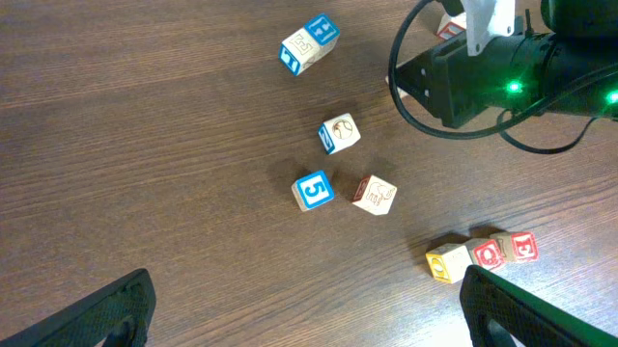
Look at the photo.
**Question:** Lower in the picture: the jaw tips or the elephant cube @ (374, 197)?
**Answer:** the jaw tips

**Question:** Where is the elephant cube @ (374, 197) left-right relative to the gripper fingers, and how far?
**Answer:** right by 6.4 cm

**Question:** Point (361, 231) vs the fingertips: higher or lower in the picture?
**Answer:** higher

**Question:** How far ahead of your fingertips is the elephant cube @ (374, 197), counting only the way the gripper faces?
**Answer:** 20.1 cm

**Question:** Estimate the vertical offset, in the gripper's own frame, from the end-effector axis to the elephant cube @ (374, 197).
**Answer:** down by 8.7 cm

